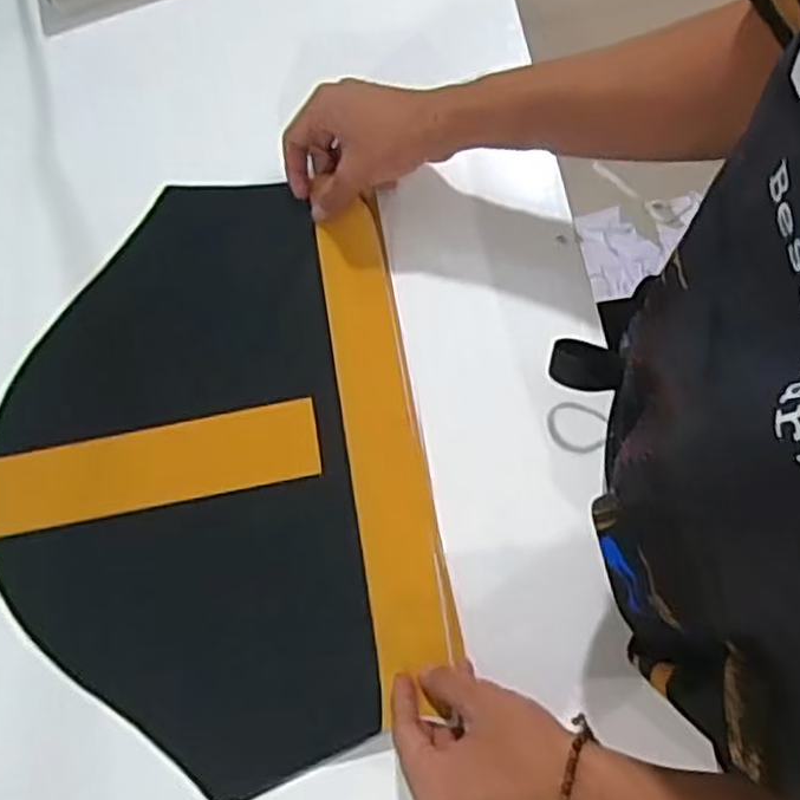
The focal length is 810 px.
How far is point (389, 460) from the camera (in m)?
0.55
